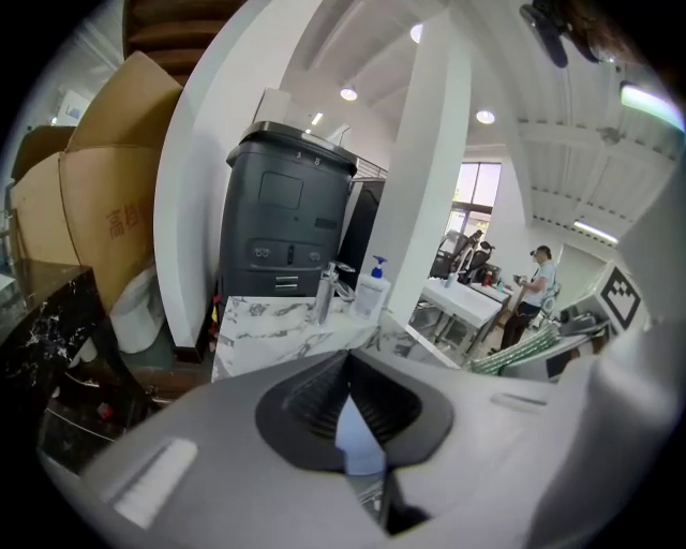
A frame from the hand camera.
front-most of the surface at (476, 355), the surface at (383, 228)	The surface at (383, 228)
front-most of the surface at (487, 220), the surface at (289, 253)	The surface at (289, 253)
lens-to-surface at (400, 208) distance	59 cm
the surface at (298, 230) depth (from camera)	64 cm
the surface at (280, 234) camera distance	60 cm
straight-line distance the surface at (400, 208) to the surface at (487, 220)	537 cm
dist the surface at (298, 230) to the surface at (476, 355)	229 cm
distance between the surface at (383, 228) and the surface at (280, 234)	43 cm
